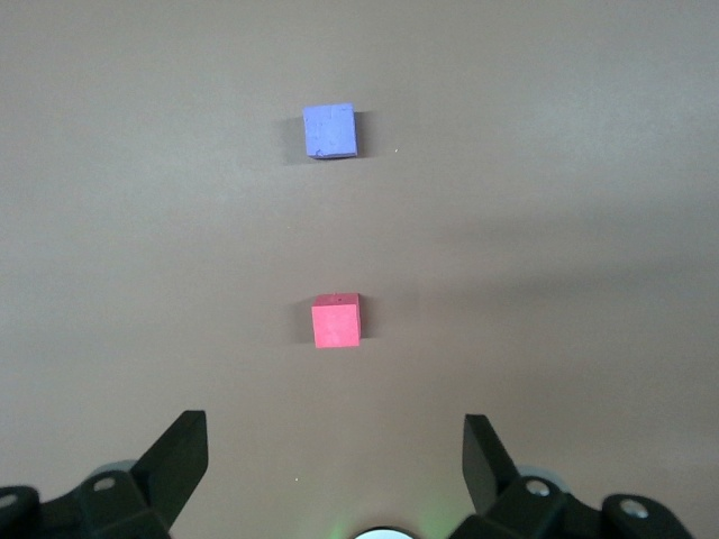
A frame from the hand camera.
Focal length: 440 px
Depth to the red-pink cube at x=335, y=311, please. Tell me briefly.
Roughly 580 millimetres.
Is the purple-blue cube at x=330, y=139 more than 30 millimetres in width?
yes
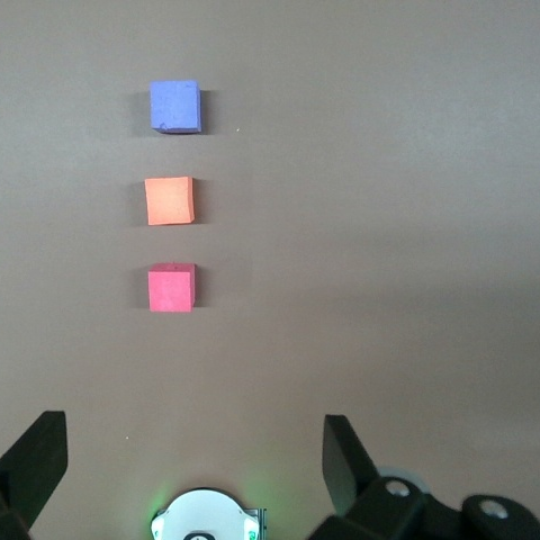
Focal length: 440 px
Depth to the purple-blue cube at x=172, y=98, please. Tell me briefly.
Roughly 565 millimetres.
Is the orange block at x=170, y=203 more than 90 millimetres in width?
no
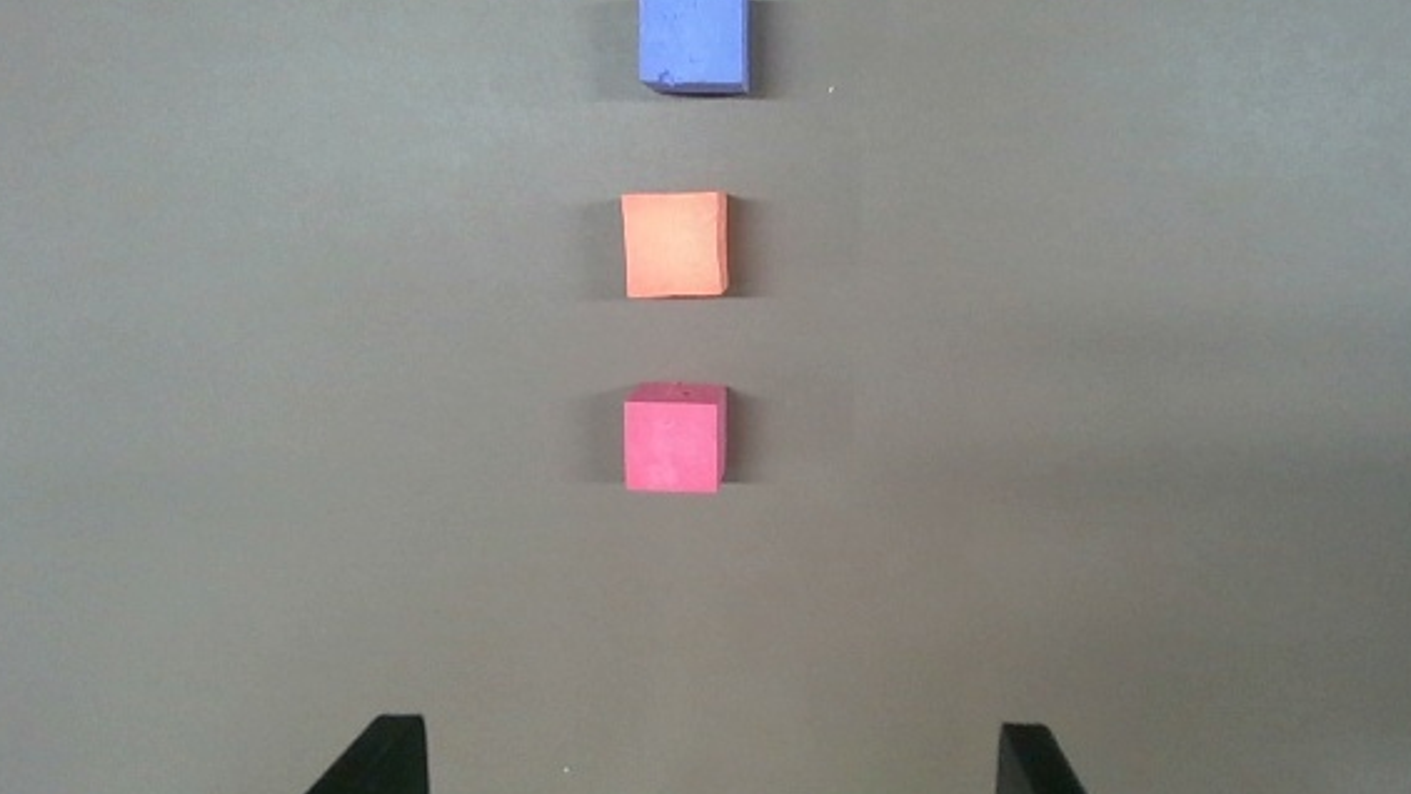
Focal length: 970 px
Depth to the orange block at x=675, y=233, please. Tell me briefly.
Roughly 584 millimetres.
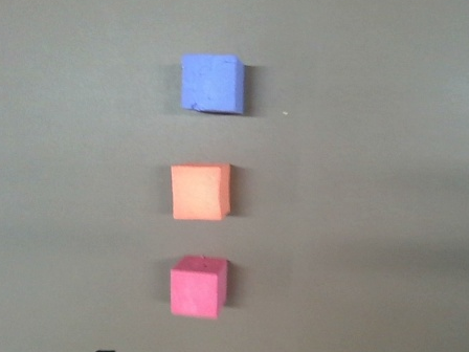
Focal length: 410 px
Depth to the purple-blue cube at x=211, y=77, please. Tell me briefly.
Roughly 446 millimetres.
